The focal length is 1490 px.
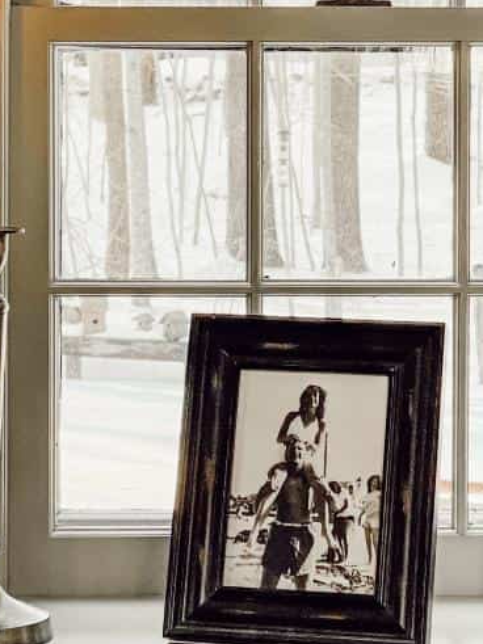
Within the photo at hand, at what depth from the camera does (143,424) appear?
1828 millimetres

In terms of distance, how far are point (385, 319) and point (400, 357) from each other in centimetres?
15

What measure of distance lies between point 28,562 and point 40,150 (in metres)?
0.50

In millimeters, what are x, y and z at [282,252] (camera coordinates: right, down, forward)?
(50, -85, 1812)

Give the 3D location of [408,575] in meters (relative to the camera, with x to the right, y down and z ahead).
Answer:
(0.18, 0.27, 1.63)

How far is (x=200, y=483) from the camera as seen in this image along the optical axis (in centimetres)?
168

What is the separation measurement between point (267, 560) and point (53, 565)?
0.99ft

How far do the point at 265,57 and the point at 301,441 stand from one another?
468mm

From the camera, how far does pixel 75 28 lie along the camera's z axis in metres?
1.76

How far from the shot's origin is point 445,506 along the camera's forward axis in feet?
6.07

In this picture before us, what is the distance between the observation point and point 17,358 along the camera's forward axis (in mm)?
1798

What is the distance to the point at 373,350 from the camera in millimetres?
1678

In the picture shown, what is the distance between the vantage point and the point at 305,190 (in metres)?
1.81

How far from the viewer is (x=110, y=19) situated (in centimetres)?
176

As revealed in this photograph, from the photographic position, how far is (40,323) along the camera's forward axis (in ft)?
5.89

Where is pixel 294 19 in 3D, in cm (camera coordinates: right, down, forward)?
(6, -36, 176)

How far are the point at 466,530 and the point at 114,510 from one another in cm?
43

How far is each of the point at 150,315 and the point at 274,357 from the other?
0.20 m
